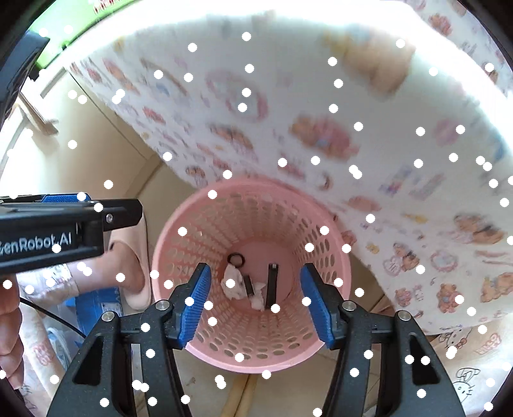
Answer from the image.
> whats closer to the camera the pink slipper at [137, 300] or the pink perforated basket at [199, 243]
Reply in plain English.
The pink perforated basket is closer.
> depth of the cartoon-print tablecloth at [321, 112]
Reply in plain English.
6.2 cm from the camera.
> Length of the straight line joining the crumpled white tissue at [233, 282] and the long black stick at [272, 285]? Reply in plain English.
About 8.2 cm apart.
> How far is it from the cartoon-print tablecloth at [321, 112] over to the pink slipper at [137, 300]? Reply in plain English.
Roughly 52.5 cm.
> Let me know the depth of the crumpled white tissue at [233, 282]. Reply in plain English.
Depth: 40.4 cm.
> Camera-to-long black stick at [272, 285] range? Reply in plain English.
It's roughly 40.3 cm from the lens.
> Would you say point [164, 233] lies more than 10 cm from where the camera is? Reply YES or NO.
YES.
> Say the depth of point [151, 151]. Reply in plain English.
The depth is 46.7 cm.
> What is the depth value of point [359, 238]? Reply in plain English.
Maybe 22.2 cm.
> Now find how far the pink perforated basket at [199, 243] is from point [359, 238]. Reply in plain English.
approx 24.0 cm
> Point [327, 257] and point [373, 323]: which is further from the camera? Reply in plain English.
It's point [327, 257].
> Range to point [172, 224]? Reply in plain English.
I'd say 24.0 cm.
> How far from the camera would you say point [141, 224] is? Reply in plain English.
Point [141, 224] sits about 45.6 cm away.
